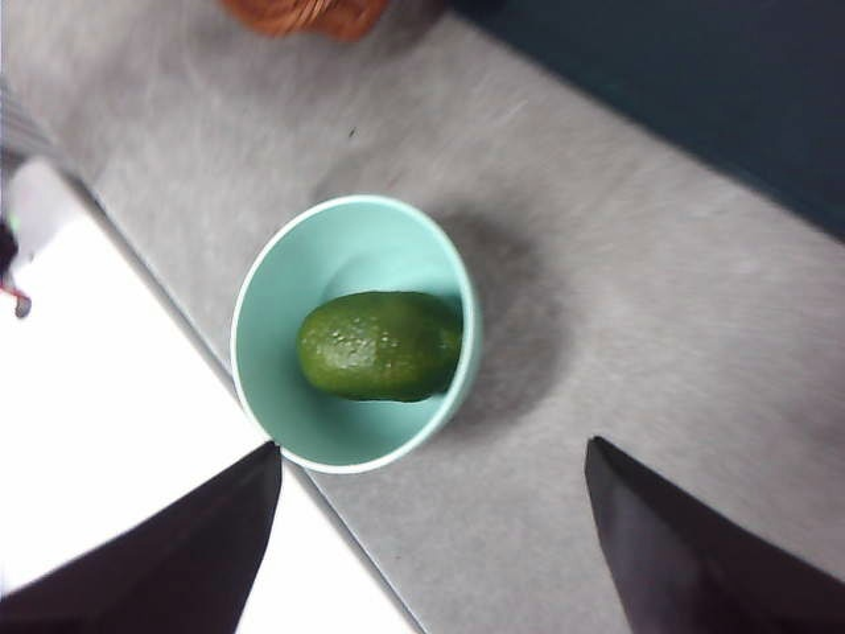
Q1. How far away along the pointing direction is the teal bowl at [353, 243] from the gripper fingertips, in inches?
A1. 7.2 inches

Q2. L/R offset to the teal bowl from the tips, in inches?
A2. 1.6 inches left

